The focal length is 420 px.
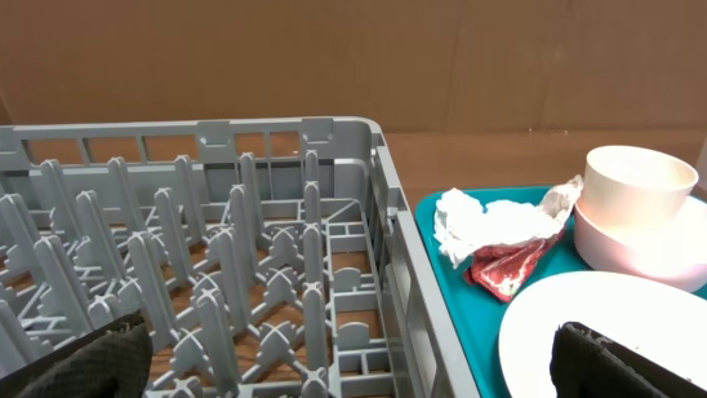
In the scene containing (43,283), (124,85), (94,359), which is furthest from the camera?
(124,85)

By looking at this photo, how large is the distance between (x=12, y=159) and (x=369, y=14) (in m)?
0.418

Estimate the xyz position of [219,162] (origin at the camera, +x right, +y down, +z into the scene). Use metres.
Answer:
(-0.127, -0.035, 0.398)

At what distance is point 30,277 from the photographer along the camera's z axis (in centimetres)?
34.9

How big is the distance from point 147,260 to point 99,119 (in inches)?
17.46

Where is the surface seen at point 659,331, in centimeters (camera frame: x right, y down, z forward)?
(21.4, 9.2, 29.1)

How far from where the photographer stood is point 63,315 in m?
0.298

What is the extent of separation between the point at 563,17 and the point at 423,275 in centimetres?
50.1

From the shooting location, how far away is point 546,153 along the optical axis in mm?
564

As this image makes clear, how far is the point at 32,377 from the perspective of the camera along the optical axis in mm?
64

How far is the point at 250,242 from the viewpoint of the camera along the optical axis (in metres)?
0.340

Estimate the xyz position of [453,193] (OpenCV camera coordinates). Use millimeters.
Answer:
(101, -6, 425)

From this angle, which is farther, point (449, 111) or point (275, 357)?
point (449, 111)

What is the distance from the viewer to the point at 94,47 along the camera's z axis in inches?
21.26

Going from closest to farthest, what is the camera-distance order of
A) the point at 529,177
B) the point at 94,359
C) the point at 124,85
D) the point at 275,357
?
the point at 94,359, the point at 275,357, the point at 529,177, the point at 124,85

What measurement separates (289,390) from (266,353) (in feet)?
0.101

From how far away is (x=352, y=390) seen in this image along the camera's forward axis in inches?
10.04

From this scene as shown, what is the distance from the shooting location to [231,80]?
1.874 ft

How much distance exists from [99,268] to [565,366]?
35.3 cm

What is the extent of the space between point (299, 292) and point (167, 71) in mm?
398

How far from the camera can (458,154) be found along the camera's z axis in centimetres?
55.8

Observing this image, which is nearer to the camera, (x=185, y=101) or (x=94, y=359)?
(x=94, y=359)

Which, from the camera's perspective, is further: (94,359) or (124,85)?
(124,85)
